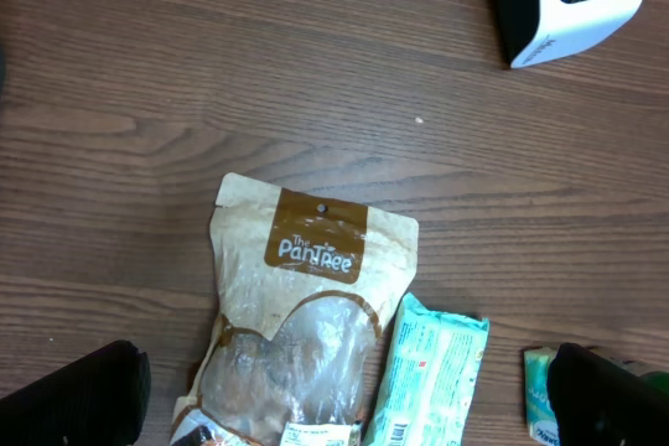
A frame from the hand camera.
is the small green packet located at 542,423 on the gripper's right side Yes
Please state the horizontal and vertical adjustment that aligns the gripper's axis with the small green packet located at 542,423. Right: 16.8 centimetres and down: 21.7 centimetres
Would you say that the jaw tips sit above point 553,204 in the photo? No
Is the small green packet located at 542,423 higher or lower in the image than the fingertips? Lower
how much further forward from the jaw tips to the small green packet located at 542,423 15.0 centimetres
